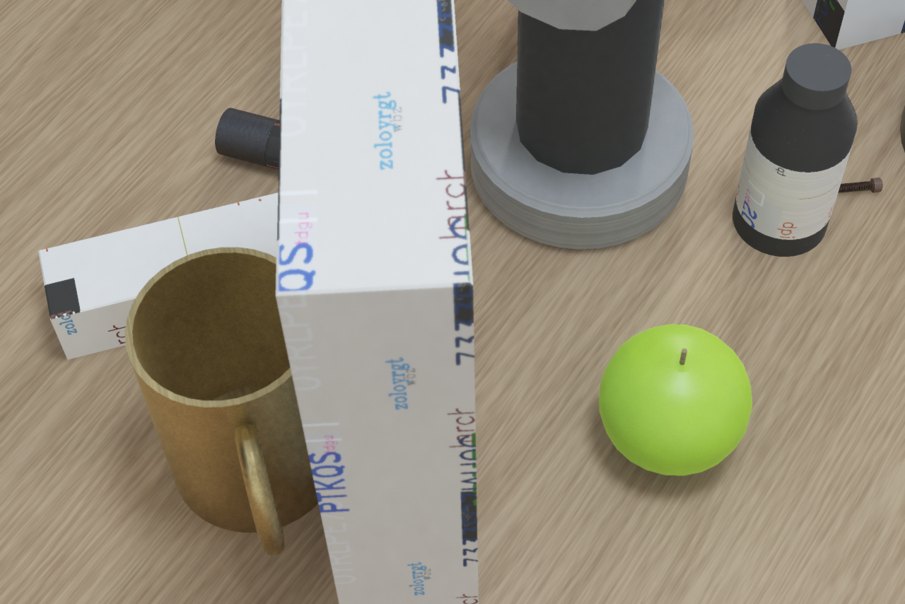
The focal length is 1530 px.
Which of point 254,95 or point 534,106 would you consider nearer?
point 534,106

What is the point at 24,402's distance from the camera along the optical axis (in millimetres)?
751

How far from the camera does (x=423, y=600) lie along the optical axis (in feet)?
1.957

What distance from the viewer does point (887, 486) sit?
0.716 metres

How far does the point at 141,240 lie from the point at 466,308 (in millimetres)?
366

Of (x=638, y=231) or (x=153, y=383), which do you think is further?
(x=638, y=231)

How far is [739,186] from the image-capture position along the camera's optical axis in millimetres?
783

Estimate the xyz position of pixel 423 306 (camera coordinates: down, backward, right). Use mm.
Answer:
(1, -428, -8)

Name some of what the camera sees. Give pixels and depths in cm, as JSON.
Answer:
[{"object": "bottle", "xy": [796, 153], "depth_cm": 72.5}, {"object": "mug", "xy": [219, 356], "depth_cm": 72.0}]

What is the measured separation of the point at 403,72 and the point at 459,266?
7.4 cm

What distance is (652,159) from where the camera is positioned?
78.4 cm

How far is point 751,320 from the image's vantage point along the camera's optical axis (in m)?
0.769

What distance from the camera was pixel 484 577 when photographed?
0.694m

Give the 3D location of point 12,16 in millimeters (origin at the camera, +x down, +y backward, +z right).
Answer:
(-168, -900, -259)

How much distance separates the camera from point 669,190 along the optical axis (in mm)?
782

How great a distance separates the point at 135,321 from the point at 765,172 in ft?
1.025

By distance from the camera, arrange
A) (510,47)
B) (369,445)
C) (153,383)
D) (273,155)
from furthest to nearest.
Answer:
(510,47), (273,155), (153,383), (369,445)

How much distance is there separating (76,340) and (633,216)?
28.4 cm
